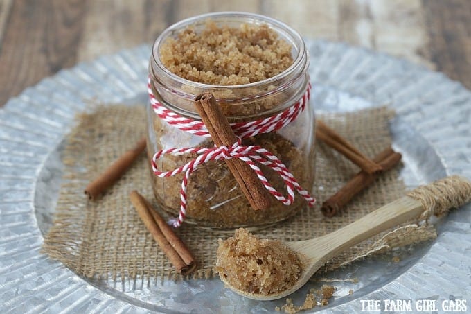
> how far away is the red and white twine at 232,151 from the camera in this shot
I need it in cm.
44.6 cm.
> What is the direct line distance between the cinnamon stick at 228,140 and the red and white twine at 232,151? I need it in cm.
0.6 cm.
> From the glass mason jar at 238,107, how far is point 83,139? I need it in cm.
15.3 cm.
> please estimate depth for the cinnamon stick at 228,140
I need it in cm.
44.4 cm.
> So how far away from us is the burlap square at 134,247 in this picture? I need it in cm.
48.9 cm.
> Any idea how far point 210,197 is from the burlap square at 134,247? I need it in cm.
5.2 cm.
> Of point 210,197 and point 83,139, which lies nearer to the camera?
Point 210,197.
